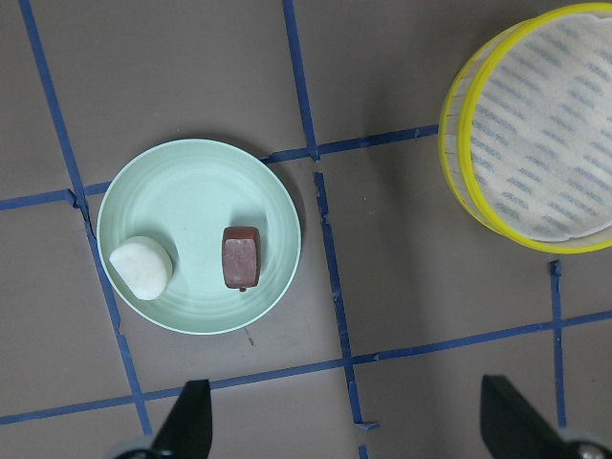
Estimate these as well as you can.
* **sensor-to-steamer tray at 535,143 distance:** 417 millimetres.
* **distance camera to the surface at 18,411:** 495 millimetres.
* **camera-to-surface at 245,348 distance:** 488 millimetres.
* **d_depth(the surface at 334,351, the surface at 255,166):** 65 millimetres.
